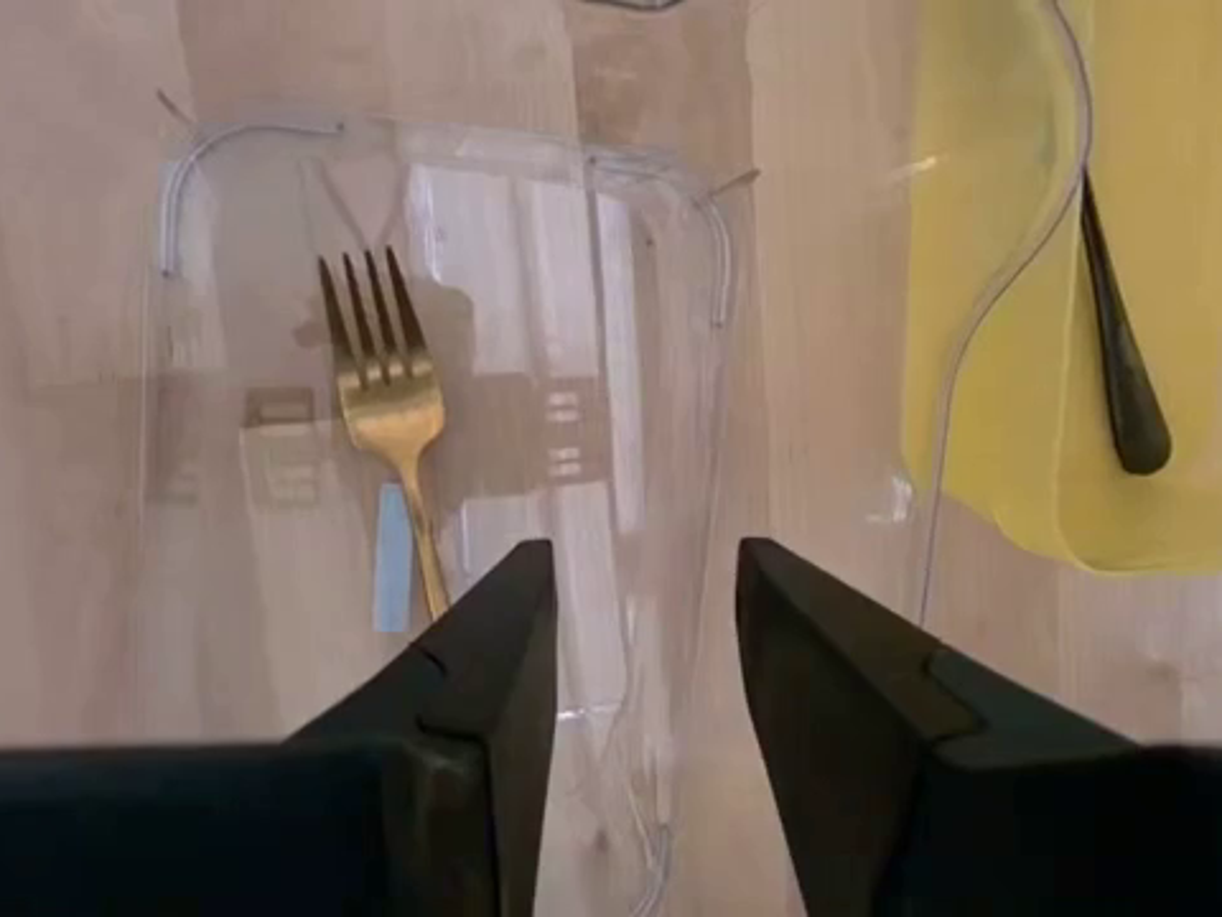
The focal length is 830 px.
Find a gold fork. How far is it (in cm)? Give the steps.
Pixel: (393, 406)
Opposite edges: (353, 443), (443, 425)
Span in the image = √((443 - 353)² + (443 - 425)²) = 92 px
Real span ≈ 2.3 cm
Depth = focal length · real span / span in the image = 830 · 2.3 / 92 = 20.7 cm
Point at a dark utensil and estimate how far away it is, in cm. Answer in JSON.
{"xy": [1139, 429], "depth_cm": 25.0}
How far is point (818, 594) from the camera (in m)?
0.09
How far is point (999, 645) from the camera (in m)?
0.25
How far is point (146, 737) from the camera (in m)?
0.21
